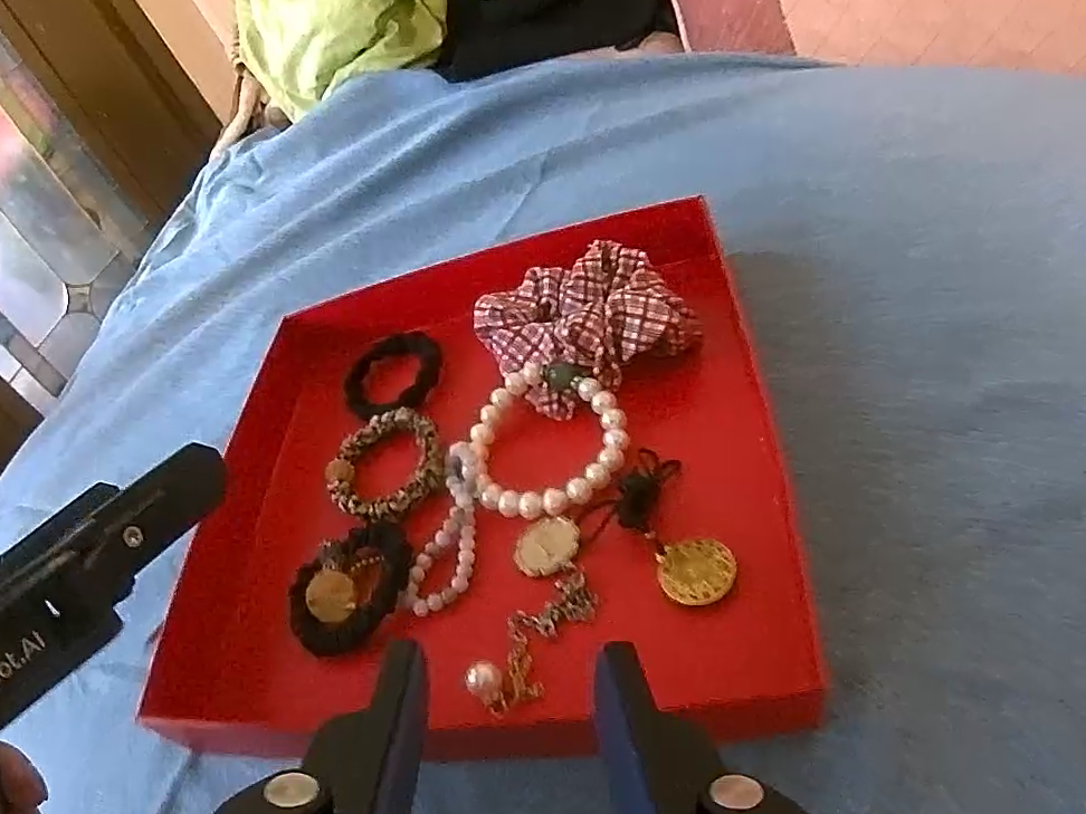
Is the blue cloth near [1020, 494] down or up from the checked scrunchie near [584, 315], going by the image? down
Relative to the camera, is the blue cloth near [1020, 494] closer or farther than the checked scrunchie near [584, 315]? closer
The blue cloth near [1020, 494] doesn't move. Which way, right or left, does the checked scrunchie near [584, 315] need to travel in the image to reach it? right
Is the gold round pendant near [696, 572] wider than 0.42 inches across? yes
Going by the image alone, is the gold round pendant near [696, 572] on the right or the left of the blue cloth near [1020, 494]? left
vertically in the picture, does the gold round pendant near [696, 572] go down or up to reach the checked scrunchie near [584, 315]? up
